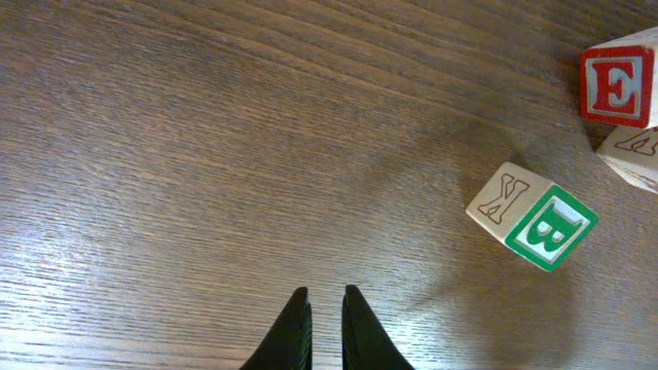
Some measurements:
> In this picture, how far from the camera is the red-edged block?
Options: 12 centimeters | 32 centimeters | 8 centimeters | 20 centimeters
12 centimeters
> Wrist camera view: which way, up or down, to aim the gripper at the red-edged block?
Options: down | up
up
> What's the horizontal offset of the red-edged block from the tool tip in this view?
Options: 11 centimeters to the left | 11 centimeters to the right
11 centimeters to the right
